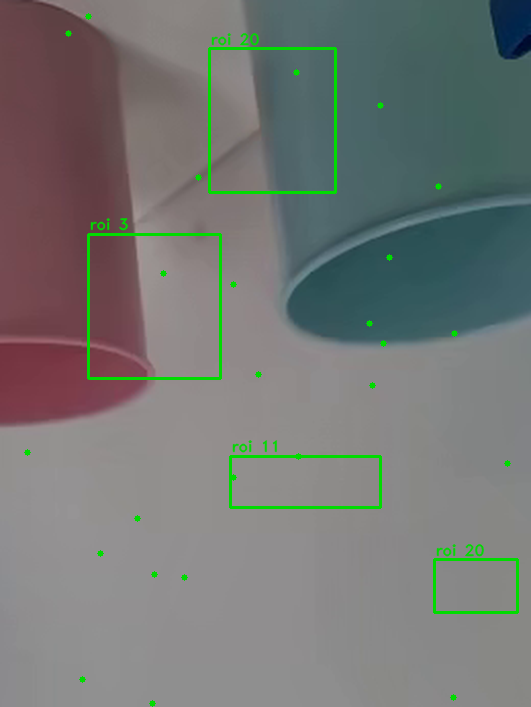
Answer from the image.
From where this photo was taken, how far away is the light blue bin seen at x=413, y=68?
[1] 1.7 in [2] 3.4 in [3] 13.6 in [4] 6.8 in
[3] 13.6 in
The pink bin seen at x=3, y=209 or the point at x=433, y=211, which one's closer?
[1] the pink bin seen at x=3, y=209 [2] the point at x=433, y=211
[2] the point at x=433, y=211
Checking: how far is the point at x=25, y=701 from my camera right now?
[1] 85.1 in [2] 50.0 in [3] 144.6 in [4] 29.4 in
[4] 29.4 in
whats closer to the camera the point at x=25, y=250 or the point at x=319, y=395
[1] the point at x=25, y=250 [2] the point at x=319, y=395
[1] the point at x=25, y=250
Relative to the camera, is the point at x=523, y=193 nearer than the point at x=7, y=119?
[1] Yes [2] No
[1] Yes
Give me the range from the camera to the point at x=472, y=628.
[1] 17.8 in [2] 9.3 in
[1] 17.8 in
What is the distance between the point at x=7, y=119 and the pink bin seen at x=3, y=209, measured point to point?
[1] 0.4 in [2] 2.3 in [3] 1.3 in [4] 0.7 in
[2] 2.3 in
